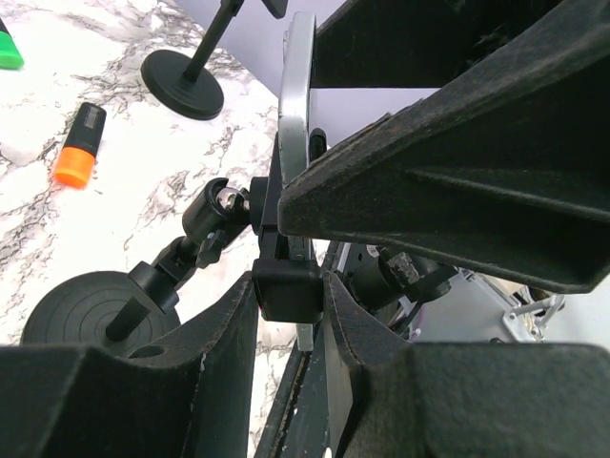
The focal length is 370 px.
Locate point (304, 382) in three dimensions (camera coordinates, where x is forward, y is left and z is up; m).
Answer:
(0.391, 0.004, -0.156)

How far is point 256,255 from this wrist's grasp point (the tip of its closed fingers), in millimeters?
294

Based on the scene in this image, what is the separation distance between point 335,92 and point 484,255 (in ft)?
2.047

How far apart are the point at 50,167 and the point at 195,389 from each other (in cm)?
35.8

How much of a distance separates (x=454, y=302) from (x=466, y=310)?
3.7cm

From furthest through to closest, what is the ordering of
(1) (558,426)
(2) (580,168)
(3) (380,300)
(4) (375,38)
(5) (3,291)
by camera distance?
(3) (380,300)
(5) (3,291)
(4) (375,38)
(2) (580,168)
(1) (558,426)

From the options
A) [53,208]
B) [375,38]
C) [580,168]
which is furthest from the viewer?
[53,208]

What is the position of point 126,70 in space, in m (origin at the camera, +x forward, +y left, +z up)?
(0.458, 0.225, 0.203)

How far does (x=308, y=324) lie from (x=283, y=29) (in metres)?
0.610

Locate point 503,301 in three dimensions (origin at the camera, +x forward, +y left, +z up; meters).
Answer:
(0.839, -0.442, -0.152)

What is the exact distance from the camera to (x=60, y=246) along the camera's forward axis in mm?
305

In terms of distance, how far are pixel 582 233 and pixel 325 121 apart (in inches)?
25.53

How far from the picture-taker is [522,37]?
70 mm

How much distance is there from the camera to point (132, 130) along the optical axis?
416 mm

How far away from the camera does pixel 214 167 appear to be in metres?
0.471

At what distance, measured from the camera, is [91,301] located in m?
0.279

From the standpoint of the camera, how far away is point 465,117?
0.235ft

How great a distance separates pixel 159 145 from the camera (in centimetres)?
43.0

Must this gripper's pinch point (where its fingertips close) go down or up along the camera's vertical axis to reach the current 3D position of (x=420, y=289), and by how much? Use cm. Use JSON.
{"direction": "down", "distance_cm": 4.4}

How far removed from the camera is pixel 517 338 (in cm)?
75.6

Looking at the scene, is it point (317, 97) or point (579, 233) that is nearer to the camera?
point (579, 233)

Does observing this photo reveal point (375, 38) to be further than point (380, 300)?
No

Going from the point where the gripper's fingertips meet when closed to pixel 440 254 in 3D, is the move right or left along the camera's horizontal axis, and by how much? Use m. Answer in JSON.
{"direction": "right", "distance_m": 0.042}

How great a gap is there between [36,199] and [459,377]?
1.220 ft

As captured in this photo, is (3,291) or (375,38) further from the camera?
(3,291)

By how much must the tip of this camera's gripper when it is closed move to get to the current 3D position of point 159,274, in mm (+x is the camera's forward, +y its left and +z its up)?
(47, 72, -3)

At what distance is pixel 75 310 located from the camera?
0.886 ft
